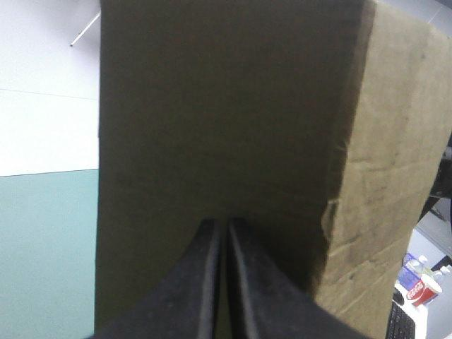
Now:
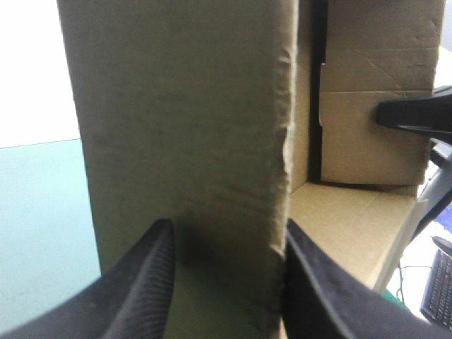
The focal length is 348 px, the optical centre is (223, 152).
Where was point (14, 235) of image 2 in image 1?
out of view
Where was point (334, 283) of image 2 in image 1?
on the gripper
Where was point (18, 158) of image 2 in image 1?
out of view
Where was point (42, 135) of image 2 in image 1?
out of view
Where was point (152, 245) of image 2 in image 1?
on the gripper
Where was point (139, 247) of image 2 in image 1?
on the gripper
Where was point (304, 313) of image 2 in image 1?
on the gripper
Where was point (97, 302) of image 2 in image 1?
on the gripper
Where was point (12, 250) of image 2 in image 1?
out of view
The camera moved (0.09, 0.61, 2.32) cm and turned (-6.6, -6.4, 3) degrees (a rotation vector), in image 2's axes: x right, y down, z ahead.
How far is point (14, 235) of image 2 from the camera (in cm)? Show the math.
In image 1: out of view, so can't triangulate
Depth by eye ≈ 51.5 cm
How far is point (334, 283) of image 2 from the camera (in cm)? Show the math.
In image 1: it moves with the camera, so can't triangulate
Depth by eye ≈ 7.8 cm
